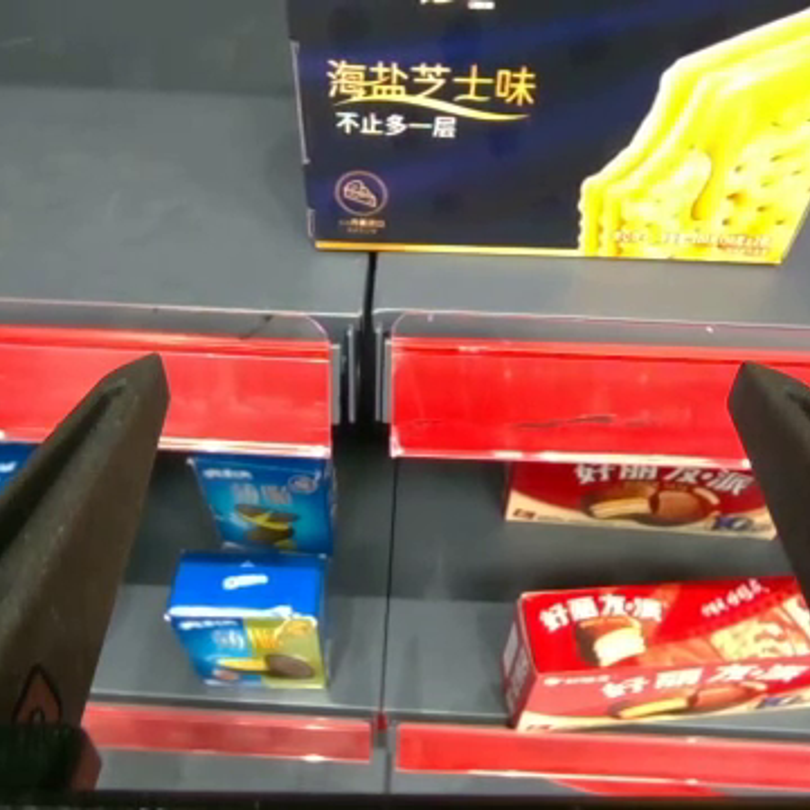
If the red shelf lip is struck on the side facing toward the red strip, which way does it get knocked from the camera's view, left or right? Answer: right
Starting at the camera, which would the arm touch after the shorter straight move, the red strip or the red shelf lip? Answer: the red strip
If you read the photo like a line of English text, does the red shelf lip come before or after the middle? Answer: after
